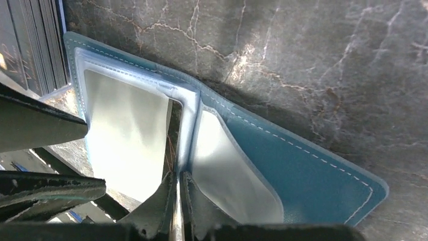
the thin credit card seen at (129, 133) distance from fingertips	4 centimetres
